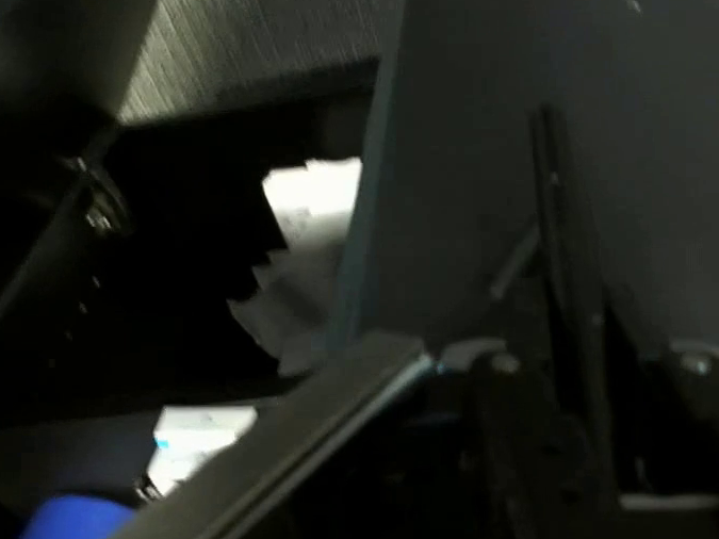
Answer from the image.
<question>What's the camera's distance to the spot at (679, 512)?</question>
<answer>Approximately 9.3 centimetres.</answer>
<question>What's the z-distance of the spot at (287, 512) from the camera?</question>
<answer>Close to 9.6 centimetres.</answer>
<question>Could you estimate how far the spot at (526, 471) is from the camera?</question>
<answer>About 10.0 centimetres.</answer>
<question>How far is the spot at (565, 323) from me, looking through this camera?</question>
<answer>Its depth is about 14.6 centimetres.</answer>
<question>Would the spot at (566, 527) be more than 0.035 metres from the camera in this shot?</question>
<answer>Yes</answer>
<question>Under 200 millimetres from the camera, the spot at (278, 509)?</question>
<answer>Yes</answer>
